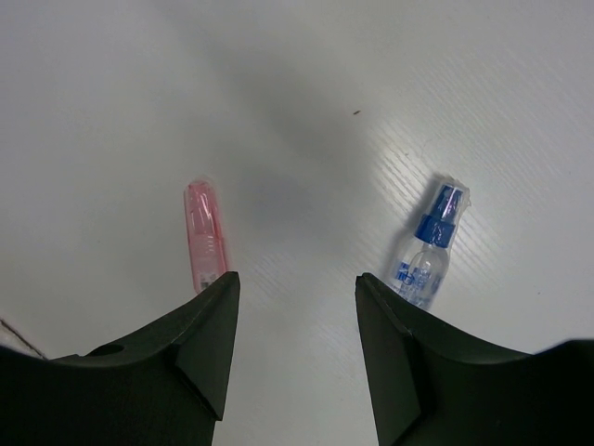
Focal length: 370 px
Is there more horizontal room between the pink marker at (205, 236) and the left edge of the photo than between it and the right edge?
1: no
2: yes
Answer:
1: no
What sign is the pink marker at (205, 236)'s horizontal offset from centre if rightward counts as positive, negative or positive?
1: positive
2: negative
Answer:
2: negative
What sign is the blue cap at (436, 228)'s horizontal offset from centre if leftward counts as positive, positive or negative?
1: positive
2: negative
Answer:
2: negative
Would shoving the blue cap at (436, 228) leftward bring it closer to the middle of the picture?
1: yes
2: no
Answer:
1: yes
